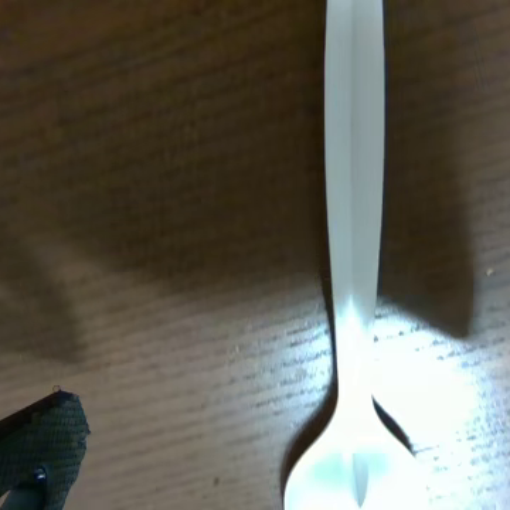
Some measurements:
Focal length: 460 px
> Find the left/right offset of the white utensil handle at (353, 64) relative to the tips of the gripper. (in cm)
1.2 cm to the right
> Determine the axial distance between the fingertips and the white utensil handle at (353, 64). (in cm)
2.3 cm
> As seen by the hand camera, should the hand move up or down to line up on the white utensil handle at (353, 64)?
up
